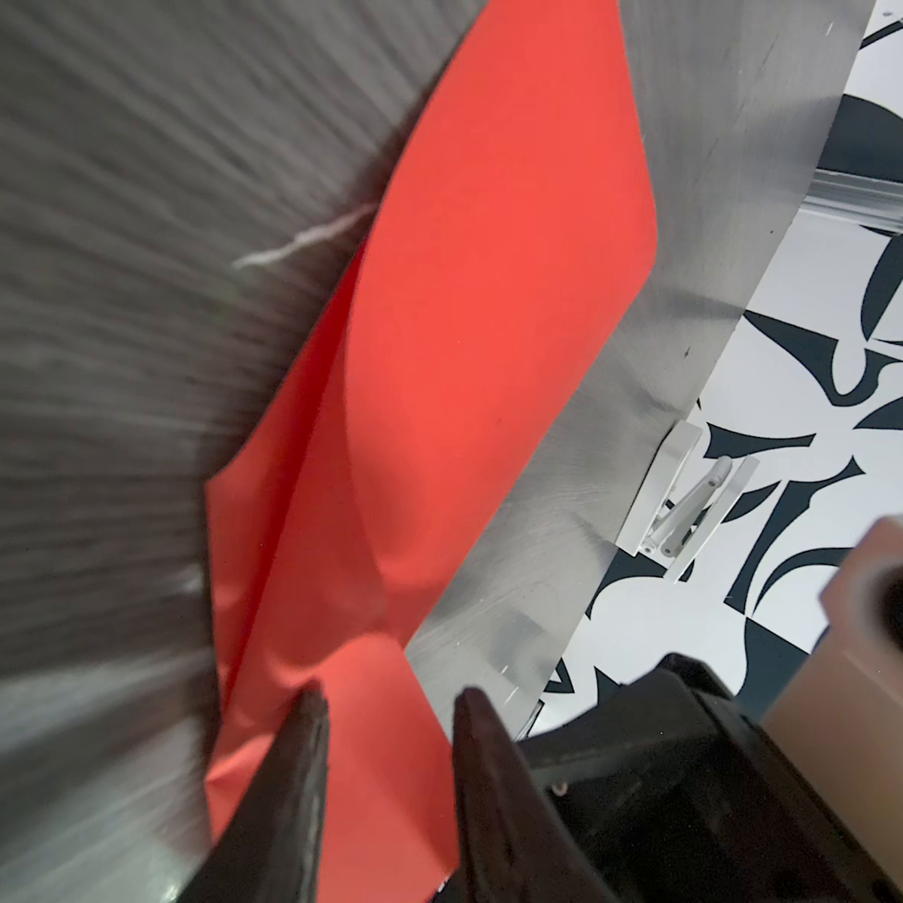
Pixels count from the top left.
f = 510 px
| gap fingertips the red paper at pixel (467, 352) | 0.07 meters |
